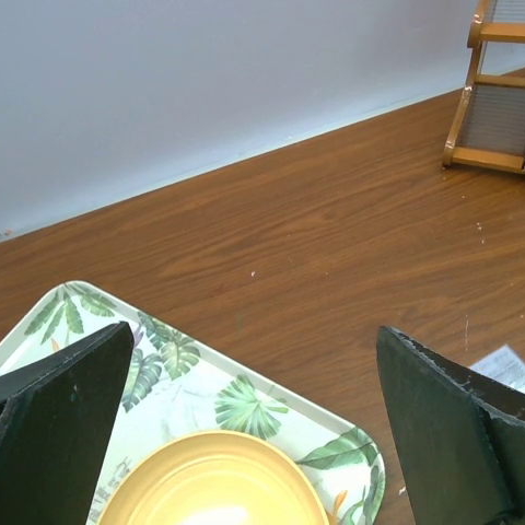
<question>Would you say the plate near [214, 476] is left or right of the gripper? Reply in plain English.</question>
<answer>To line up with the plate near [214, 476], the gripper must shift left.</answer>
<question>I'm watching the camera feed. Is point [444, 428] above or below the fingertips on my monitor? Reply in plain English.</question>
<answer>In the picture, point [444, 428] is below the fingertips.</answer>
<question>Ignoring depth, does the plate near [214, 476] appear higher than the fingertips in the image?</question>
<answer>Nope.</answer>
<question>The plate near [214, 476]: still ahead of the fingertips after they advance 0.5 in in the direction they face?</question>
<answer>yep</answer>
